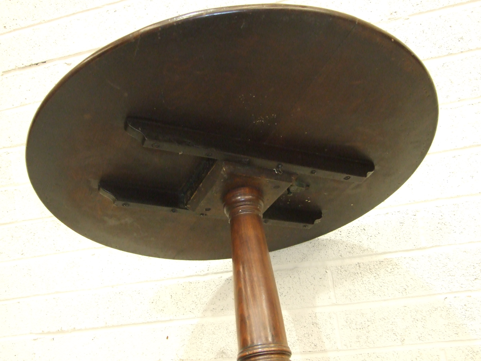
**What is the distance between the camera and the spot at pixel (380, 135) (metres)? Just the number.**
1.40

**Judging from the image, how far is the spot at pixel (224, 92) from the round wooden tabletop @ (234, 102) (metres)? Just the number.**
0.03

**Along the viewing direction, how far away is the round wooden tabletop (metres)? Just the number.**
1.28

